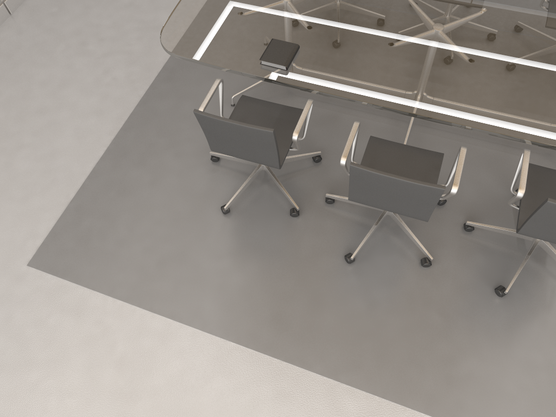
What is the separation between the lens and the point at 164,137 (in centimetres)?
332

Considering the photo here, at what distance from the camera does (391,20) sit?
2.73 m

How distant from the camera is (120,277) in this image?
9.18ft

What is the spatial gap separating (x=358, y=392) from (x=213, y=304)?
0.89 metres

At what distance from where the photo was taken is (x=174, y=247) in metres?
2.88

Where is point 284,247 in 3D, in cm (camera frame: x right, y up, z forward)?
(4, -23, 284)

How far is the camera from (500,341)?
2493mm

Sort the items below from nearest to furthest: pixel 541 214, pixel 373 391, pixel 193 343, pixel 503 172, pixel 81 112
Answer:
pixel 541 214
pixel 373 391
pixel 193 343
pixel 503 172
pixel 81 112

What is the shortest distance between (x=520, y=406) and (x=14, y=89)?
390 cm

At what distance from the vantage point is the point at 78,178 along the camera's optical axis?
3.18 meters

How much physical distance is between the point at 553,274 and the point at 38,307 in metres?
2.89

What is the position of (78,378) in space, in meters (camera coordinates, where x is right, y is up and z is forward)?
(-1.04, -0.89, 2.52)

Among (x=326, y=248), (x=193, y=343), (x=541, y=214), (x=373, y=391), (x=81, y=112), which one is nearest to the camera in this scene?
(x=541, y=214)

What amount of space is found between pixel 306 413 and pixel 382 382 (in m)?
0.41

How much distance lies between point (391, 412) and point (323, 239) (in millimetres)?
993

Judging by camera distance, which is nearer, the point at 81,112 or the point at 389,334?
the point at 389,334

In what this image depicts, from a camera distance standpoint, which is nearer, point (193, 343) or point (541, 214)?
point (541, 214)

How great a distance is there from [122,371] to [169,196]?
3.55 feet

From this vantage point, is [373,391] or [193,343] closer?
[373,391]

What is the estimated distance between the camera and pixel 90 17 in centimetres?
404

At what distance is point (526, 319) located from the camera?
100 inches

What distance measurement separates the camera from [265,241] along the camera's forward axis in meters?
2.87

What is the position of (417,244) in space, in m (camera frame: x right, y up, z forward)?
(0.79, -0.20, 2.72)
